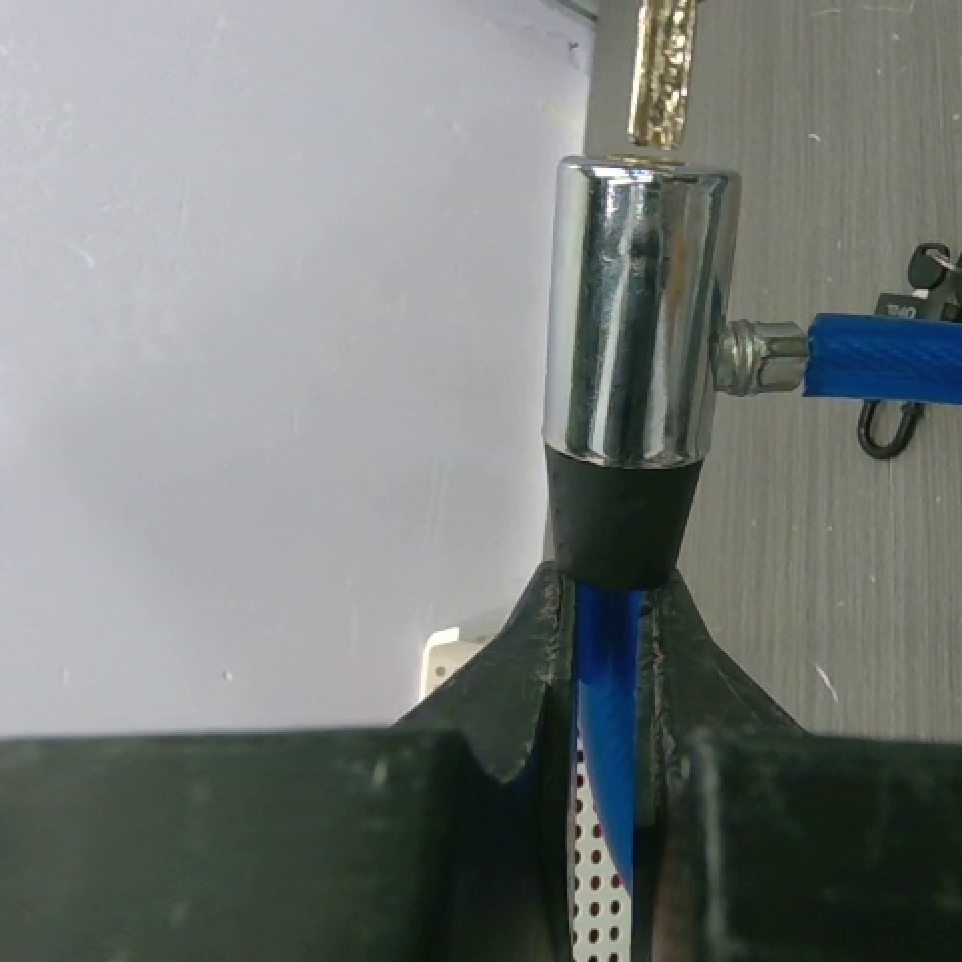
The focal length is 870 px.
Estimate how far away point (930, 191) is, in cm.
46.4
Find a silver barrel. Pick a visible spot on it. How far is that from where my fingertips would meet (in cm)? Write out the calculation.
Where the fingertips would meet: at (598, 590), depth: about 14.9 cm
Silver barrel: at (646, 211), depth: about 10.6 cm
Forward = object depth - fingertip depth = 10.6 - 14.9 = -4.3 cm
Right of the fingertips: about 0.7 cm
Down from the fingertips: about -5.1 cm
Total distance = sqrt(forward^2 + right^2 + down^2) = sqrt((-4.3)^2 + 0.7^2 + (-5.1)^2) = 6.7 cm
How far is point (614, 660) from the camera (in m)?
0.100
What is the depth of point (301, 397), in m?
0.689
